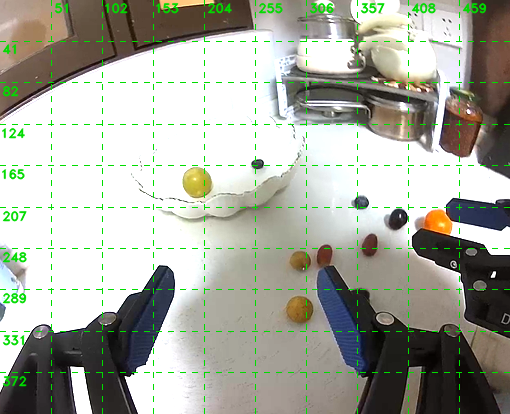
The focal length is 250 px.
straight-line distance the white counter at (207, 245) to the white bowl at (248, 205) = 7.8cm
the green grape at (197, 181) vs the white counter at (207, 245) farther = the green grape
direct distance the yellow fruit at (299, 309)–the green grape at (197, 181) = 24.9cm
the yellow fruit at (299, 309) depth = 22.2cm
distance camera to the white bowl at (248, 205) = 33.6cm
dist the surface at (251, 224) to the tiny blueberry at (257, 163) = 13.7cm
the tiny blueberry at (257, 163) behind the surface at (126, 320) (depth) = 37.1cm
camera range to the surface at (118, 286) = 28.6cm
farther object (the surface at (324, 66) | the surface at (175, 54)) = the surface at (324, 66)
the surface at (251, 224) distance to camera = 35.1cm
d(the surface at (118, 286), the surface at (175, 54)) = 43.3cm
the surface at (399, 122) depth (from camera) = 46.7cm
